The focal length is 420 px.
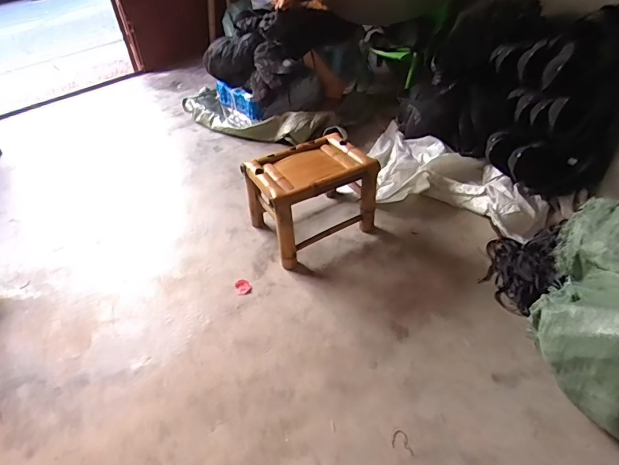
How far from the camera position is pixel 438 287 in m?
1.25

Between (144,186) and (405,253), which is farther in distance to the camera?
(144,186)

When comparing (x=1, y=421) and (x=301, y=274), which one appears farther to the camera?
(x=301, y=274)

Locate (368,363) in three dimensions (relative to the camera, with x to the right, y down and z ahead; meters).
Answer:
(0.149, 0.331, 1.078)

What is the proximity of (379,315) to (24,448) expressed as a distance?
0.92 m

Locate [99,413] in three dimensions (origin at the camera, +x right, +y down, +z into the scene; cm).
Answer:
(-50.7, 43.6, 100.2)

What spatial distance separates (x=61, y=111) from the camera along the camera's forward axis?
238.0 centimetres

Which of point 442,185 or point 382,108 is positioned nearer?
point 442,185

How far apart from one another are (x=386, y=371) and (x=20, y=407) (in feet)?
2.99

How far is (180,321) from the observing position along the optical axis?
1.19m

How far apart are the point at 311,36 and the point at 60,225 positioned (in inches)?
55.64

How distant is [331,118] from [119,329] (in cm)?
125.0

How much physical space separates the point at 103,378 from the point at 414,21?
6.129 ft

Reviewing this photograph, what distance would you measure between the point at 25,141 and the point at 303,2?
1.55 m

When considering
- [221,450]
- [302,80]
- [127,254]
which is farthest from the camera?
[302,80]

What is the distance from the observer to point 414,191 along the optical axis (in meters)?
1.54

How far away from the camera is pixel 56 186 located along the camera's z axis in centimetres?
183.8

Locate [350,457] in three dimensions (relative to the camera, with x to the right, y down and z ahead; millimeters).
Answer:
(88, 481, 907)

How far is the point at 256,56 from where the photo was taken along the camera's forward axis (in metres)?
1.86

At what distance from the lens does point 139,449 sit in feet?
3.06

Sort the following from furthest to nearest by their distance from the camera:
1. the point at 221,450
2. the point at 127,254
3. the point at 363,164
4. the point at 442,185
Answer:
the point at 442,185
the point at 127,254
the point at 363,164
the point at 221,450

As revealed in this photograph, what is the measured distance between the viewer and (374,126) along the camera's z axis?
6.658 feet

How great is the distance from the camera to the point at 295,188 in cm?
124.1
